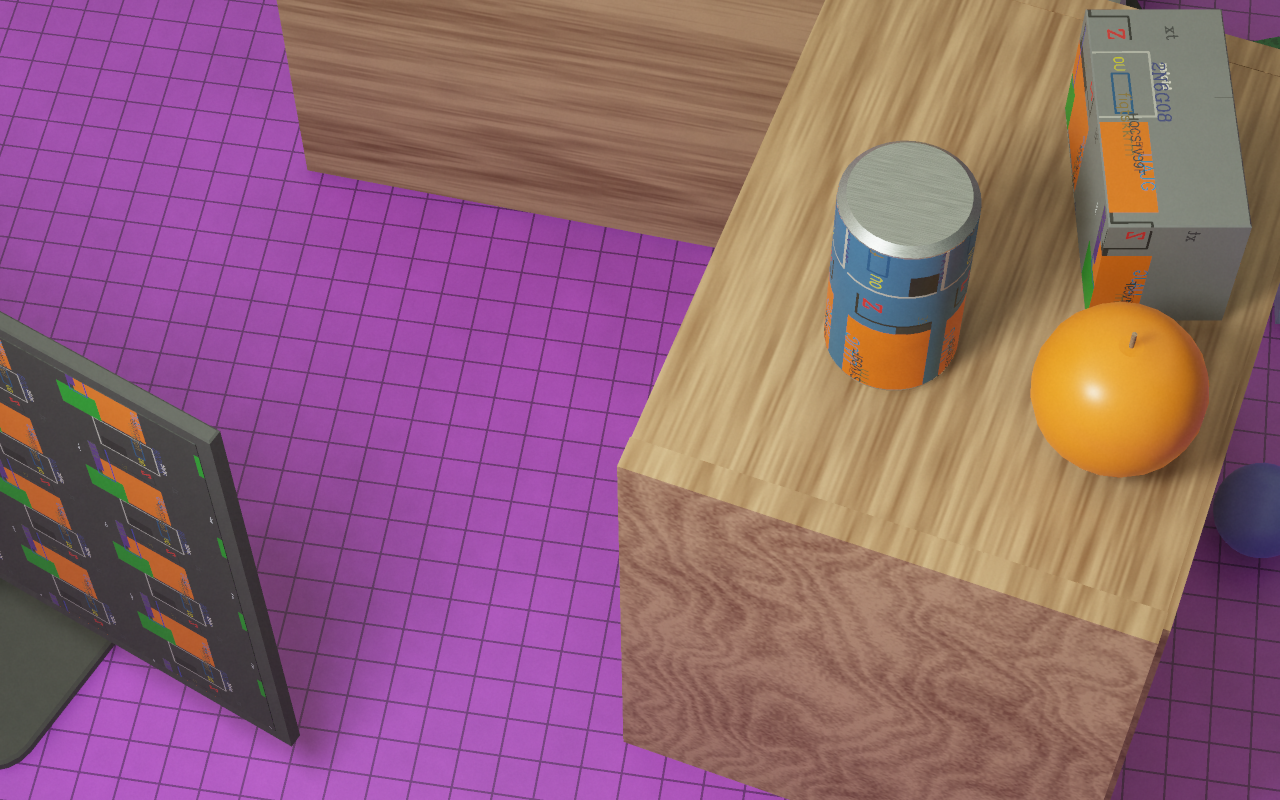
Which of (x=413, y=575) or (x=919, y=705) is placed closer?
(x=919, y=705)

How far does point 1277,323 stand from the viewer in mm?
1744

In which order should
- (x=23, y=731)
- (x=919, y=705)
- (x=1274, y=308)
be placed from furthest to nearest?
(x=1274, y=308) → (x=23, y=731) → (x=919, y=705)

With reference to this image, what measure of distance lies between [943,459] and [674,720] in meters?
0.295

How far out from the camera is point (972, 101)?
1438mm

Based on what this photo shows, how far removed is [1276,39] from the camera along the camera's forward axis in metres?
1.821

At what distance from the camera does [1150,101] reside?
1.335 m

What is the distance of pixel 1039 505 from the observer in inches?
51.68

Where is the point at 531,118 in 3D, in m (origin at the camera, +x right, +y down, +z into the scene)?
(-0.067, -0.173, 1.700)

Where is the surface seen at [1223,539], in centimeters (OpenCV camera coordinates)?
(34.7, 8.3, 164.2)

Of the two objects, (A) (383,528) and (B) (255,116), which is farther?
(B) (255,116)

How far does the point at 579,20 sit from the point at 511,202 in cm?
20.4

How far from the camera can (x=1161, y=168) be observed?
1.314 m

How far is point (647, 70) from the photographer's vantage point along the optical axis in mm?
1633

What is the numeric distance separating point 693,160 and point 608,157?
56 mm

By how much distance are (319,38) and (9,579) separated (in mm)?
380

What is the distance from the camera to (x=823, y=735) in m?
1.489
